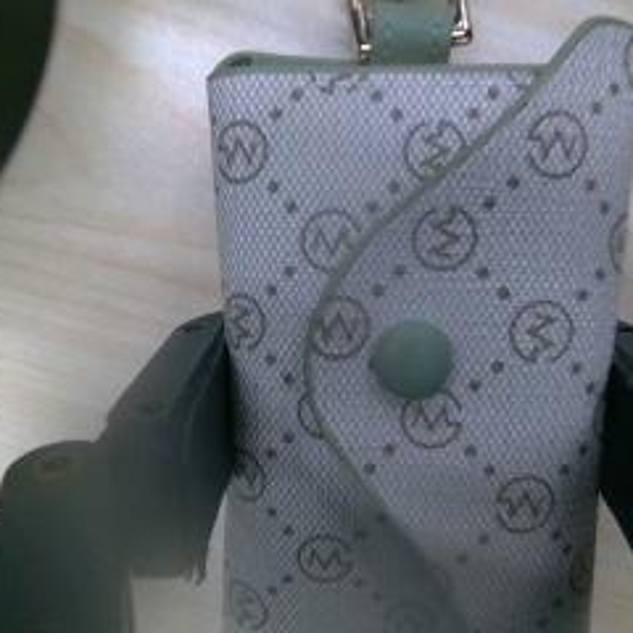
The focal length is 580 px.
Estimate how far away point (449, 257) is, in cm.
7.1
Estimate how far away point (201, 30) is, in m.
0.102
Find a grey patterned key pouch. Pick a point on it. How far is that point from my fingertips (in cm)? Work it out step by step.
Where the fingertips would meet: at (395, 349), depth: about 11.2 cm
Grey patterned key pouch: at (423, 180), depth: about 7.1 cm
Ahead = object depth - fingertip depth = 7.1 - 11.2 = -4.1 cm
Right of the fingertips: about 0.0 cm
Down from the fingertips: about -2.3 cm
Straight-line distance = sqrt(ahead^2 + right^2 + down^2) = sqrt((-4.1)^2 + 0.0^2 + (-2.3)^2) = 4.7 cm
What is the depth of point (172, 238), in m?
0.111
